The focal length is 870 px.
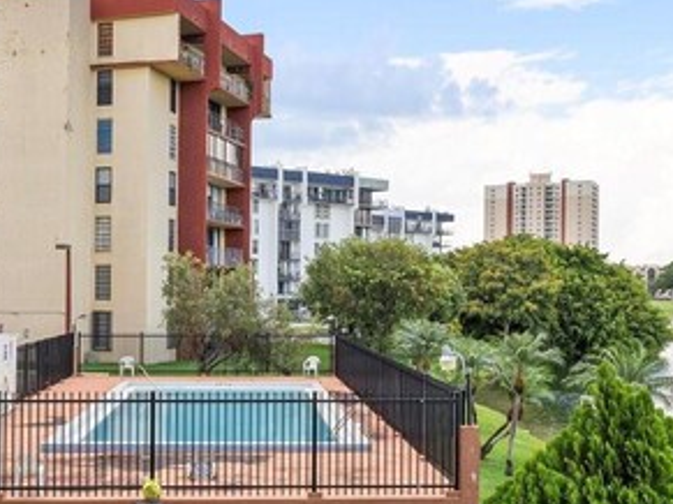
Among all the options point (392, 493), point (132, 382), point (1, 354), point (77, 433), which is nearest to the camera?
point (392, 493)

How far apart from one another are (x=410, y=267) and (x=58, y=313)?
48.5 ft

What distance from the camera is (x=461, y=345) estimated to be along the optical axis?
2198 cm

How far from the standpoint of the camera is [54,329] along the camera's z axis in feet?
117

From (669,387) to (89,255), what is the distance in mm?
26270

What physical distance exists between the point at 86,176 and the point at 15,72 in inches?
205

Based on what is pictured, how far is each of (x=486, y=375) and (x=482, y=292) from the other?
82.3 feet

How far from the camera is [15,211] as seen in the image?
3594 cm

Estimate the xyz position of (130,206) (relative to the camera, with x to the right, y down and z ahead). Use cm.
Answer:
(-909, -196, 3788)

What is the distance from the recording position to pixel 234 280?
31874 millimetres

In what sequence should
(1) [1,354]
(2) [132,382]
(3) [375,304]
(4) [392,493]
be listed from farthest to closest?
1. (3) [375,304]
2. (2) [132,382]
3. (1) [1,354]
4. (4) [392,493]

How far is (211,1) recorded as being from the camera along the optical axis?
4084cm

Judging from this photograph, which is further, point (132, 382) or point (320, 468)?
point (132, 382)

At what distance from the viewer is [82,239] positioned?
1456 inches

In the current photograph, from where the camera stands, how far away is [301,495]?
1174cm

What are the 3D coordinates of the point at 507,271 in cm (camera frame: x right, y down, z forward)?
(887, 107, 4603)

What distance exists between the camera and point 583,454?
173 inches

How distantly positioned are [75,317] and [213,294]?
837 centimetres

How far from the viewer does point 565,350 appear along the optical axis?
152 feet

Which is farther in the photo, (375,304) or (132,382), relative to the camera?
(375,304)

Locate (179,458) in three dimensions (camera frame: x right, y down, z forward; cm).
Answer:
(-260, 342, 1407)

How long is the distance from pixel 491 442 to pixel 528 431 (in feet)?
21.9

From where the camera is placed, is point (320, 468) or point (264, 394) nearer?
point (320, 468)
